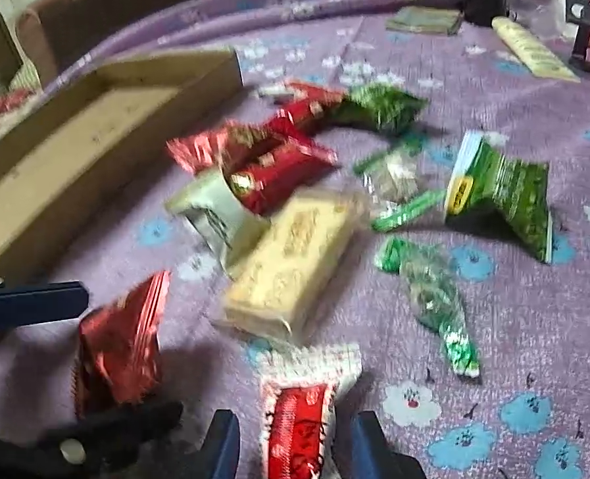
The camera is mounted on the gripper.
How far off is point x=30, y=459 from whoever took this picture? 0.079 m
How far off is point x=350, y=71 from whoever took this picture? 0.337 m
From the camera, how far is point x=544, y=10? 0.393 m
